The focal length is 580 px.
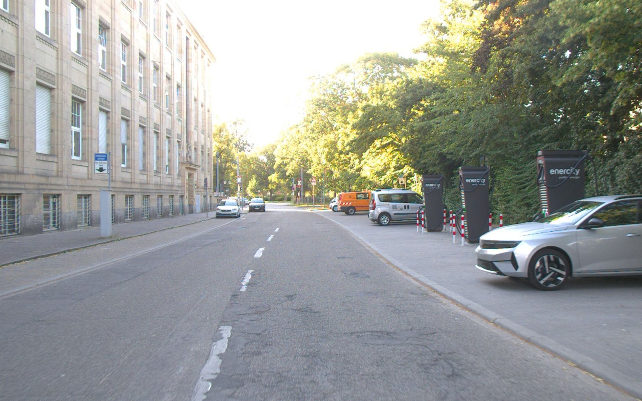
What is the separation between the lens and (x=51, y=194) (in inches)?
911

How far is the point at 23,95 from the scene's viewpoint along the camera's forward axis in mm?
21132

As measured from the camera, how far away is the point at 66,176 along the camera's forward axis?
2471 cm

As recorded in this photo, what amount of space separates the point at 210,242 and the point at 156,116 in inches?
823

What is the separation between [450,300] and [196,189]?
44.2 m

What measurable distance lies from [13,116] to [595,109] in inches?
769

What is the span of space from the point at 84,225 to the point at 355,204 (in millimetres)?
27681

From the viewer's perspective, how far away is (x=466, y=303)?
8586 millimetres

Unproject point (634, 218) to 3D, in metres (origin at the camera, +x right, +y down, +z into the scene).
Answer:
(5.40, 0.29, 9.93)

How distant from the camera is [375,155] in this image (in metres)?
47.8

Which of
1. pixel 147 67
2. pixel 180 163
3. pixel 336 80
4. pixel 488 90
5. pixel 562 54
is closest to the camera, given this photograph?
pixel 562 54

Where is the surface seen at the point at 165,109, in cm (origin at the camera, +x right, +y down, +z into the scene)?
(-1114, -621, 4139)

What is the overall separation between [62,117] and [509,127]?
18.6 metres

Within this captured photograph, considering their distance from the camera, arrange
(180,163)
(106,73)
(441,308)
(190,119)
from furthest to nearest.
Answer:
(190,119)
(180,163)
(106,73)
(441,308)

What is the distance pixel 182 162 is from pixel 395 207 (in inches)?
877

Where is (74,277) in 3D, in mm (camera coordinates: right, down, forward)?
(-5283, 1568, 12441)

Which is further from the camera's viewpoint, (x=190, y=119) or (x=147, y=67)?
(x=190, y=119)

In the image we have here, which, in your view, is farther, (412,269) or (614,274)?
(412,269)

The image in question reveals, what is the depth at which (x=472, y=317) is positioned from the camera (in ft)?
25.6

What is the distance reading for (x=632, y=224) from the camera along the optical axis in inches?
374

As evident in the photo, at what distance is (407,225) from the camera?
101 feet

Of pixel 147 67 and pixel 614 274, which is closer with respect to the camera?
pixel 614 274

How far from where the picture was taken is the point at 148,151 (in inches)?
1470
